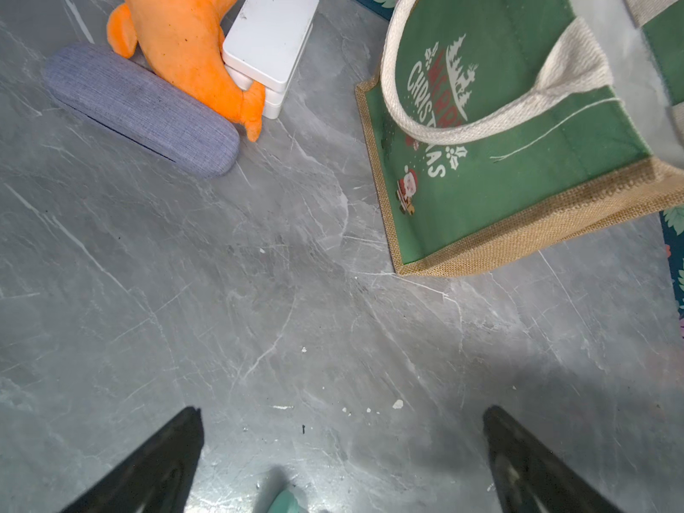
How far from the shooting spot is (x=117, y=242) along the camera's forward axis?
0.844 feet

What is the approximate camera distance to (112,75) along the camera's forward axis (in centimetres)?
25.2

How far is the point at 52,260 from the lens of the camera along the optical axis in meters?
0.24

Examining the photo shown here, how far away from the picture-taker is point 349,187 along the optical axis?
0.36m

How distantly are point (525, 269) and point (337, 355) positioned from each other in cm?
32.4

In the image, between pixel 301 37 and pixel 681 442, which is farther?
pixel 681 442

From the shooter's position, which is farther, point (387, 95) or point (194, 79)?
point (194, 79)

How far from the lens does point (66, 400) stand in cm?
22.1

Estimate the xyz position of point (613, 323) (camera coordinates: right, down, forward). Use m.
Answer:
(0.464, 0.108, 0.476)

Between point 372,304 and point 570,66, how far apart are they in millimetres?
246

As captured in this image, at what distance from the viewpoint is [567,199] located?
182 millimetres

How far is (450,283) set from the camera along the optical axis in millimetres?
373

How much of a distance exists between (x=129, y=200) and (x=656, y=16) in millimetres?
507

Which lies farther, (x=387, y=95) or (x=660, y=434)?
(x=660, y=434)

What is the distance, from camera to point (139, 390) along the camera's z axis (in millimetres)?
237

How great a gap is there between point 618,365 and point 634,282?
174 millimetres

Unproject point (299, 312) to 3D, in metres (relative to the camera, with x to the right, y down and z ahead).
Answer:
(-0.043, 0.054, 0.297)

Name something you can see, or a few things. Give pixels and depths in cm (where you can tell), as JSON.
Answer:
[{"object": "canvas bag", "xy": [529, 154], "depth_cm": 19.3}, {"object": "grey-purple glasses case", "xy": [142, 112]}]
